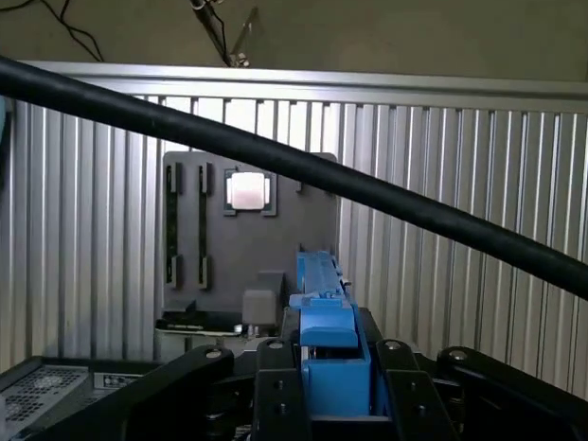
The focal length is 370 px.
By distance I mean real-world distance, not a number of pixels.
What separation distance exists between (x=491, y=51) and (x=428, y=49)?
0.219m

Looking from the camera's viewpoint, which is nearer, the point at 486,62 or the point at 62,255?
the point at 62,255

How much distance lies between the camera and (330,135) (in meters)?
0.450

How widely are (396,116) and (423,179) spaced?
83 mm

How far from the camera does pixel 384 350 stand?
104 millimetres

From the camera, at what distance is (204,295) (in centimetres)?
44.7

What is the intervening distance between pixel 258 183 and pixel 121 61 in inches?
44.65

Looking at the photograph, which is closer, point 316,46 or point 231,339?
point 231,339

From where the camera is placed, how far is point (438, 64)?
1.266 meters

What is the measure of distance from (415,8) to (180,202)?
47.83 inches

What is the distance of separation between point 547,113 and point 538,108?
0.013m

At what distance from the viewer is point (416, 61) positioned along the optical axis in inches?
49.84

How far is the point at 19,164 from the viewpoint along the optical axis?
0.454m

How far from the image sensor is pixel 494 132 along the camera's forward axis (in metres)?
0.449

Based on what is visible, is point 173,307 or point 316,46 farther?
point 316,46

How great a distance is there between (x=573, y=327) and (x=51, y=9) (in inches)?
65.94

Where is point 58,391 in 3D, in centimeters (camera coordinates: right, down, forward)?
(-25.4, 18.4, 39.6)

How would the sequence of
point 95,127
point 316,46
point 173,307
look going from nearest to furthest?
point 173,307
point 95,127
point 316,46

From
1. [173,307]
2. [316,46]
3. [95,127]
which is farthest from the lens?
[316,46]

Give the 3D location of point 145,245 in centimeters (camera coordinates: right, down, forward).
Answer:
(-18.1, 3.1, 45.5)

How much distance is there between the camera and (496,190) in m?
0.450

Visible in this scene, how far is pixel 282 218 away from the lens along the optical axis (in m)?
0.446

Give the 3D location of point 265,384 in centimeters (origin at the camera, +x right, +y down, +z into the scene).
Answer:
(-0.6, 3.7, 8.4)
